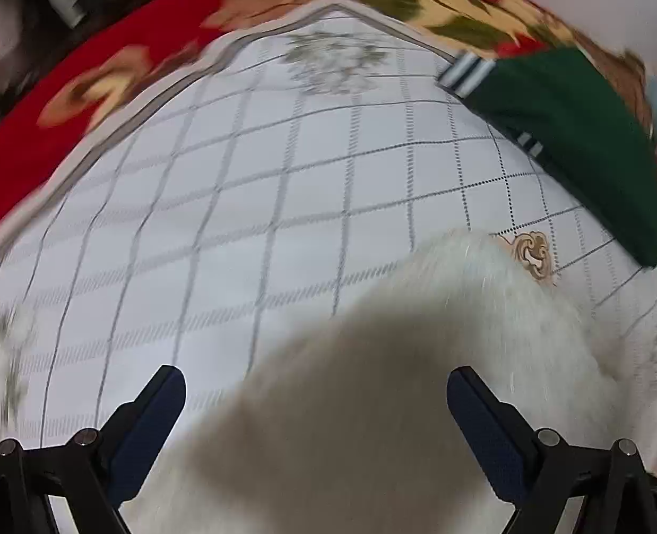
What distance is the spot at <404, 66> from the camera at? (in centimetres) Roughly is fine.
Close to 34 centimetres.
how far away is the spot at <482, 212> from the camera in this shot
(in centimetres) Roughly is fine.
Depth: 27 centimetres.
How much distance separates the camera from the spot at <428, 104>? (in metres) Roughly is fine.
The depth is 0.32 metres.
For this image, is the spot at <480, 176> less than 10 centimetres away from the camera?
no
